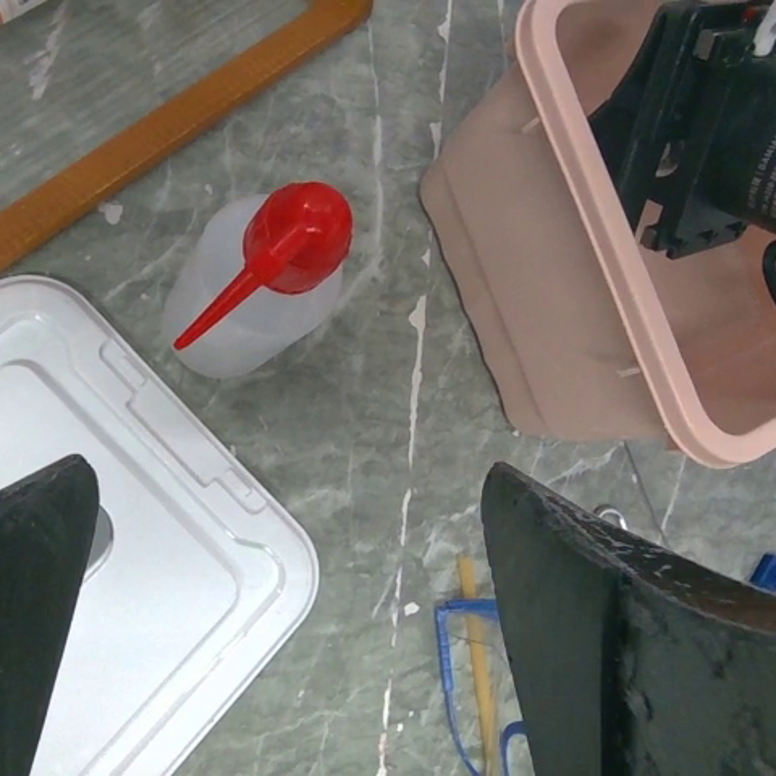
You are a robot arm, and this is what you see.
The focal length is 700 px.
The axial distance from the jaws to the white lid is 11.5 centimetres.
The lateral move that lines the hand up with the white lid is 12.7 centimetres left.
